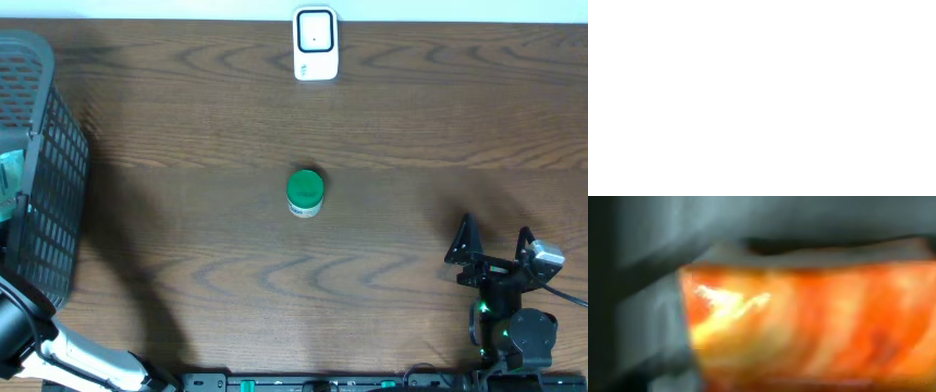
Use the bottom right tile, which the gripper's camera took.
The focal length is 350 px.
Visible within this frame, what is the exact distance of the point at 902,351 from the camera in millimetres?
69

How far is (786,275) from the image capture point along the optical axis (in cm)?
6.8

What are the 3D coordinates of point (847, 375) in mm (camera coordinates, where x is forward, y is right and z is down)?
(71, 17, 16)

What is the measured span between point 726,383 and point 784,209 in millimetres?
45

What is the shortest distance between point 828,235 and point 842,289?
26 millimetres

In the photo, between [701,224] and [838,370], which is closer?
[838,370]

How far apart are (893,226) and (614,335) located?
8.8 centimetres

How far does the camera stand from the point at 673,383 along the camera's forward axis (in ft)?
0.392

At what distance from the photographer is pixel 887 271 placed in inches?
2.59

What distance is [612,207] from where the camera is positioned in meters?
0.097

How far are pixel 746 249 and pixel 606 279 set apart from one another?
0.042 meters

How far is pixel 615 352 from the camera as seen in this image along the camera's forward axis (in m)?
0.113

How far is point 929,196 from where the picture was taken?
0.257ft

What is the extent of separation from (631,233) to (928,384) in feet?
0.283

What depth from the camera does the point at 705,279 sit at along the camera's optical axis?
0.070m

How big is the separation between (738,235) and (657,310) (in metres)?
0.037

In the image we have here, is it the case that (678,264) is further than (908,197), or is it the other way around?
(678,264)

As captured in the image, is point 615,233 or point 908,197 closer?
point 908,197

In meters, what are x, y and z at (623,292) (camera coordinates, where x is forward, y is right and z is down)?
(0.107, -0.041, -0.001)

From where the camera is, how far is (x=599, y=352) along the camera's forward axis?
0.109 m

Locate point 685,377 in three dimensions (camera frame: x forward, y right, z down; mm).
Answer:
(118, -25, 27)
